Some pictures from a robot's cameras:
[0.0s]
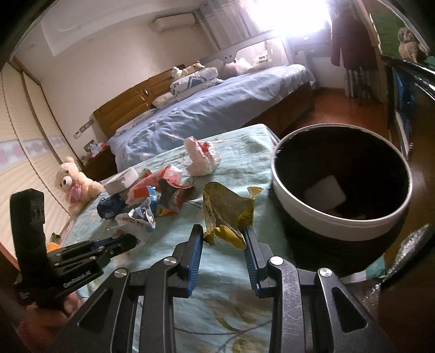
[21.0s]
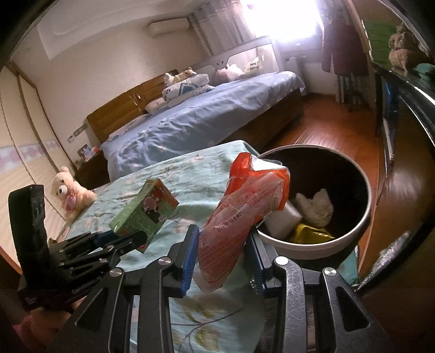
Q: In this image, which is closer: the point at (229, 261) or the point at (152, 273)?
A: the point at (152, 273)
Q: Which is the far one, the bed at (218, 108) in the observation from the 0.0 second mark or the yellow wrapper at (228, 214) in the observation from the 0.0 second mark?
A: the bed
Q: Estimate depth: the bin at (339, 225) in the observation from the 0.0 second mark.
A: 4.5 inches
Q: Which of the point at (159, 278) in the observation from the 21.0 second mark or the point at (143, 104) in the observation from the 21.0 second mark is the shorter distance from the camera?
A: the point at (159, 278) in the observation from the 21.0 second mark
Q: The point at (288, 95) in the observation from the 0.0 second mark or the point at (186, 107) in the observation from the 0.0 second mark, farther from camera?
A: the point at (288, 95) in the observation from the 0.0 second mark
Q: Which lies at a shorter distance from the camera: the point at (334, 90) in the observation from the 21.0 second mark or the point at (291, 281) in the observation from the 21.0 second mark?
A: the point at (291, 281) in the observation from the 21.0 second mark
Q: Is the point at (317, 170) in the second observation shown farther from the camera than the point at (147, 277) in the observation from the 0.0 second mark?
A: yes
